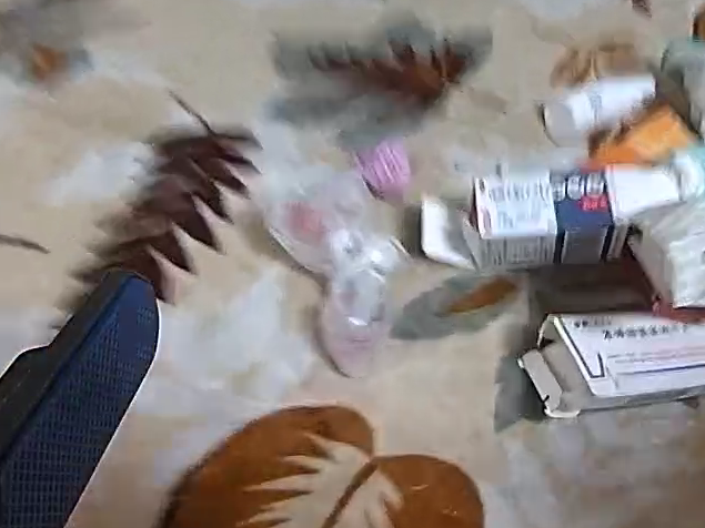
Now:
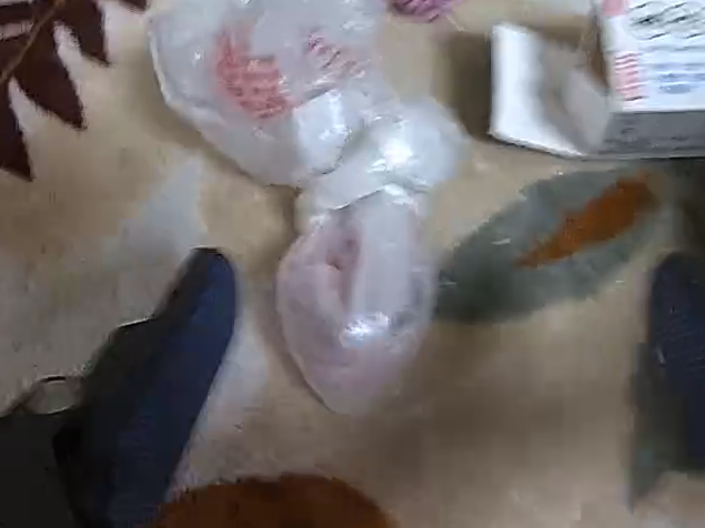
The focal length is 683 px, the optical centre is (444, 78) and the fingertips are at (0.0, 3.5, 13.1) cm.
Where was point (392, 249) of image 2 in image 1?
[372, 297]
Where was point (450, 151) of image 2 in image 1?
[400, 259]
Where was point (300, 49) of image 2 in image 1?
[330, 208]
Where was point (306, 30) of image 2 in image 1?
[332, 202]
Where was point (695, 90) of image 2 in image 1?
[520, 225]
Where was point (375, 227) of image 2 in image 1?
[362, 285]
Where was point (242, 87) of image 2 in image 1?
[306, 226]
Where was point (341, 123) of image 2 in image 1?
[348, 241]
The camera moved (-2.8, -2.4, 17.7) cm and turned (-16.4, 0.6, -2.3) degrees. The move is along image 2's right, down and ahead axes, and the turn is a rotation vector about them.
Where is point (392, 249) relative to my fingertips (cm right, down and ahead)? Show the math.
In image 1: (372, 297)
Lens distortion: too large to triangulate
Depth ~ 13.4 cm
Right of the camera = (x - centre x) * depth / focal length = (392 - 444) * 13.4 / 683 = -1.0 cm
Down from the camera = (y - centre y) * depth / focal length = (249 - 78) * 13.4 / 683 = 3.4 cm
From the fingertips = (right, down, depth) - fingertips = (-1.0, 3.4, 13.4) - (0.0, 3.5, 13.1) = (-1.0, -0.1, 0.3) cm
Between the fingers? yes
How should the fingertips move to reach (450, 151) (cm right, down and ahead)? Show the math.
In image 1: (400, 259)
Lens distortion: too large to triangulate
Depth ~ 15.7 cm
Right of the camera = (x - centre x) * depth / focal length = (450 - 444) * 15.7 / 683 = 0.1 cm
Down from the camera = (y - centre y) * depth / focal length = (151 - 78) * 15.7 / 683 = 1.7 cm
From the fingertips = (right, down, depth) - fingertips = (0.1, 1.7, 15.7) - (0.0, 3.5, 13.1) = (0.1, -1.8, 2.6) cm
Between the fingers? no
